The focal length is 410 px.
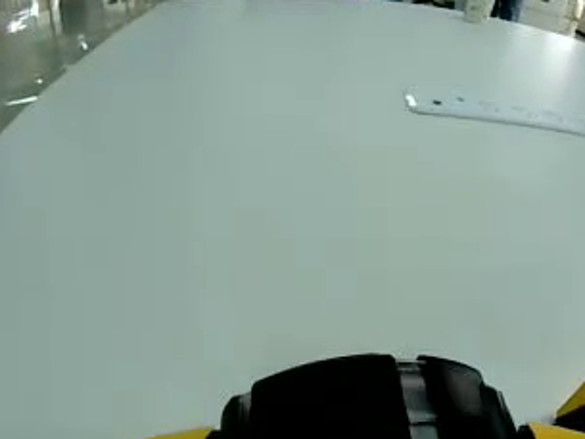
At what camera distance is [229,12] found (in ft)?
2.322

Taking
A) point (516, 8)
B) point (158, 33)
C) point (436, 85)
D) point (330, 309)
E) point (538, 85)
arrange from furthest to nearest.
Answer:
point (516, 8)
point (158, 33)
point (538, 85)
point (436, 85)
point (330, 309)

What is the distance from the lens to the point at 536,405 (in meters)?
0.154

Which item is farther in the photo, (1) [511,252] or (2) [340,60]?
(2) [340,60]

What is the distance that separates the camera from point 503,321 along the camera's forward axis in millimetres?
193

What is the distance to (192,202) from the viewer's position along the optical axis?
27.4 cm

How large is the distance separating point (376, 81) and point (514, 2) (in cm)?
283.2

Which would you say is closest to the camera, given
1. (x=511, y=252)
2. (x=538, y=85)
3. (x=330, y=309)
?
(x=330, y=309)

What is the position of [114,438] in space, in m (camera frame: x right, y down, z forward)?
(-0.087, 0.095, 0.152)

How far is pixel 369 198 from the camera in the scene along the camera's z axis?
27.3 centimetres

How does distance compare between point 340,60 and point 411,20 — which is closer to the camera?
point 340,60

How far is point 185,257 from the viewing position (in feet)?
0.769

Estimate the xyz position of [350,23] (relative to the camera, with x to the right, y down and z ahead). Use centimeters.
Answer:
(8.4, -33.7, 63.3)

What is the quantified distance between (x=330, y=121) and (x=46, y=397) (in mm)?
305

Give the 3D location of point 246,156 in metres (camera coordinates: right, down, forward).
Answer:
(-0.037, -0.049, 0.314)

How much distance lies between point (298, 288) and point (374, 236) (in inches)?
2.41

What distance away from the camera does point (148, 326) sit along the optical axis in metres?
0.199

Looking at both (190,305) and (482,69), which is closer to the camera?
(190,305)

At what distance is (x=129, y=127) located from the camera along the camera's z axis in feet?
1.187

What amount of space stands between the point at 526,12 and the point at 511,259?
3.571 metres

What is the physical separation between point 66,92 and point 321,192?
394 mm

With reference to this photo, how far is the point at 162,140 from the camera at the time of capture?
1.108ft

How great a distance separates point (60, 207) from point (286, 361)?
214 millimetres
